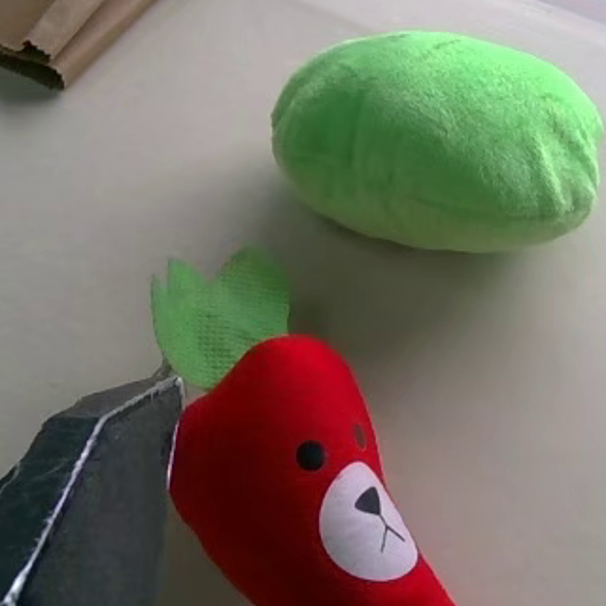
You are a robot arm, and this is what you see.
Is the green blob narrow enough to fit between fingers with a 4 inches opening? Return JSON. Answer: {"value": true}
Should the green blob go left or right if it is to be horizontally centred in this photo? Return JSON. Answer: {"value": "left"}
